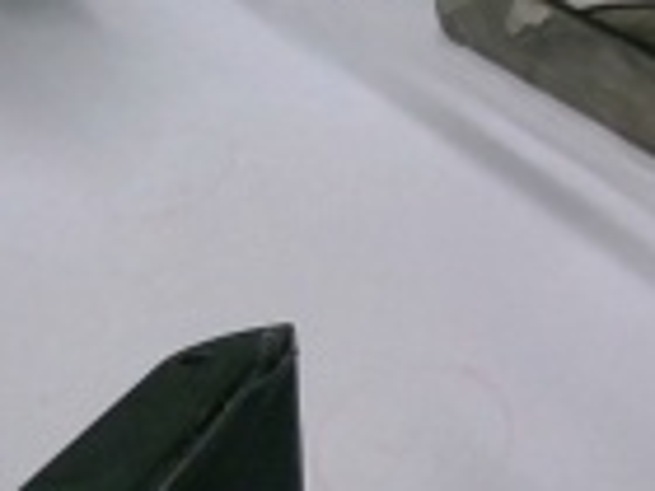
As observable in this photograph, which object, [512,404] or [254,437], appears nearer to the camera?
[254,437]

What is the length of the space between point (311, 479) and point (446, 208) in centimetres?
8.0

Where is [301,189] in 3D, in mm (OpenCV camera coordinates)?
(-5, -14, 269)

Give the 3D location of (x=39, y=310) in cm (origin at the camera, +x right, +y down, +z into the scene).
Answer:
(-6.5, 1.6, 25.8)

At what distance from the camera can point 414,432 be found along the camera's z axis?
0.201 m

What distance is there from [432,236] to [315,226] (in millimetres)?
30

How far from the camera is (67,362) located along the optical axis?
0.793 ft

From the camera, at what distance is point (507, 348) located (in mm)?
211

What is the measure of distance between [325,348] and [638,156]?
0.091 meters

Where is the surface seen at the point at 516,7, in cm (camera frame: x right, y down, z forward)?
(4.9, -6.2, 26.4)

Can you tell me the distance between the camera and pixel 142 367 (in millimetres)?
235

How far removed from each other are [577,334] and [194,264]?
97 millimetres

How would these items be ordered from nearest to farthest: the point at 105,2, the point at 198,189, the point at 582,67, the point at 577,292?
the point at 577,292 < the point at 582,67 < the point at 198,189 < the point at 105,2

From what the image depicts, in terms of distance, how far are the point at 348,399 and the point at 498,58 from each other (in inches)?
4.69

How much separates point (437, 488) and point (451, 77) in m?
0.140

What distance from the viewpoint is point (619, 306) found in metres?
0.211

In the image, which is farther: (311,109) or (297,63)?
(297,63)

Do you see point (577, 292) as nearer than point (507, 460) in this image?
No

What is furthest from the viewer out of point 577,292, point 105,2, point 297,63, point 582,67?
point 105,2

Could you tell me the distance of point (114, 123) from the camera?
1.027 feet

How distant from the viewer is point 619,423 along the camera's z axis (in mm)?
189

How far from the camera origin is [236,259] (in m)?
0.254

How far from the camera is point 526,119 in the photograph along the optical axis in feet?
0.882
